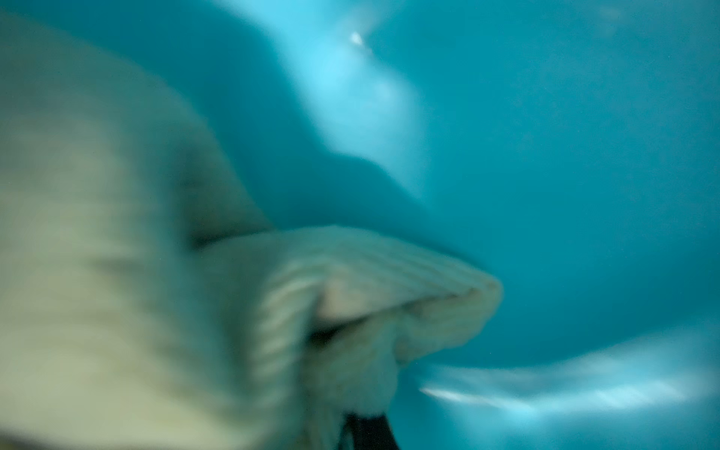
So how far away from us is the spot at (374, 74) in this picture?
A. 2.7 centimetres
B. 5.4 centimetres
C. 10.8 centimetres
B
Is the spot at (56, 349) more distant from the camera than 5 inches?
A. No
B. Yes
A
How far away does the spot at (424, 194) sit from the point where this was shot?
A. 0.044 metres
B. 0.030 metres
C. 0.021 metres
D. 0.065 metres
D
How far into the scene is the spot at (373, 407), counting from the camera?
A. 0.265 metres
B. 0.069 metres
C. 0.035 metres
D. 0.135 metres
B
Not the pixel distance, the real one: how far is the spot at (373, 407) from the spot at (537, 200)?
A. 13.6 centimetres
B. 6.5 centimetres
B
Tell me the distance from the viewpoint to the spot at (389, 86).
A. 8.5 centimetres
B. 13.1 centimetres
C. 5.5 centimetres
C
